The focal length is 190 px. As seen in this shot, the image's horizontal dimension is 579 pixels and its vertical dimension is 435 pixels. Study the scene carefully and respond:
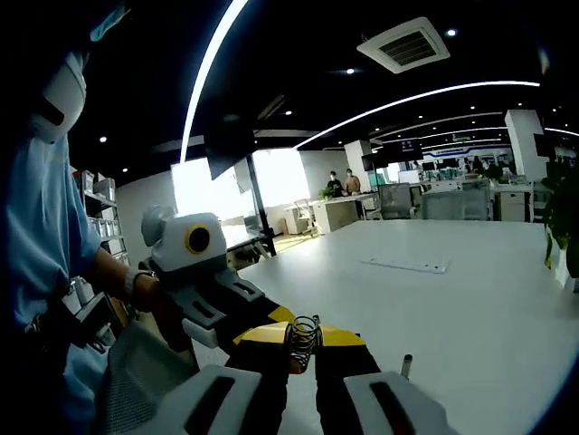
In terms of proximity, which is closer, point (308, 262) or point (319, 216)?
point (308, 262)

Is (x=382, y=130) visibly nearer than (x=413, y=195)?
No

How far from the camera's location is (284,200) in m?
5.165

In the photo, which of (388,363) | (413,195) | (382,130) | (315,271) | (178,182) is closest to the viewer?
(388,363)

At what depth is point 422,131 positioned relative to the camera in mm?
4365

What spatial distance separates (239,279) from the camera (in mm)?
187

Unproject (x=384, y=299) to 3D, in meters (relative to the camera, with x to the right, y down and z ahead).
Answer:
(0.200, 0.155, 0.392)

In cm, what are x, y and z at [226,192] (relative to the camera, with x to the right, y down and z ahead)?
(-168.9, -92.8, 424.9)

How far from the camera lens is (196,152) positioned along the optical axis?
12.535 ft

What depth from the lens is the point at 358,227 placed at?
1125 millimetres

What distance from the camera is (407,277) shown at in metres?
0.450

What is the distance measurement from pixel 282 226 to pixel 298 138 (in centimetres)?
256.9

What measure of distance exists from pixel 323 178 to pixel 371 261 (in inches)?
207.34

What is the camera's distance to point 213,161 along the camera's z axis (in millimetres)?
1188

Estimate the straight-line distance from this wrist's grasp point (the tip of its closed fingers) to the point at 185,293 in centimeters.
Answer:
10.6

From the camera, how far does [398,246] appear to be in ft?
2.230

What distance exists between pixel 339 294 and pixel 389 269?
0.606ft

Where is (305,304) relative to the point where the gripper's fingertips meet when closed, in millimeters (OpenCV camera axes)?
(14, 120, 338)

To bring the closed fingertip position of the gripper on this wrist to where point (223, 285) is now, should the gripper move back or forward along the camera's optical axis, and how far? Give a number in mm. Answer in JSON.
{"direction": "forward", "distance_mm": 46}

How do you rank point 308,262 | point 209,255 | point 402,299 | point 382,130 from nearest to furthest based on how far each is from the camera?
point 209,255, point 402,299, point 308,262, point 382,130

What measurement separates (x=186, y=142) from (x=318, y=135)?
327.4 centimetres

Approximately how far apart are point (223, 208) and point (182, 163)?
1.511m

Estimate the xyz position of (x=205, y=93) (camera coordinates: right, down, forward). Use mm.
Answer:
(-1438, -2149, 2161)

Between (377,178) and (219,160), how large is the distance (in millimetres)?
3086

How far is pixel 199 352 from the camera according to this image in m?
0.319

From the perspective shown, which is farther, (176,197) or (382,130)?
(382,130)

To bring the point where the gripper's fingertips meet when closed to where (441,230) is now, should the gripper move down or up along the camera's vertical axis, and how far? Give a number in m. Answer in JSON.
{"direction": "up", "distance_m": 0.068}
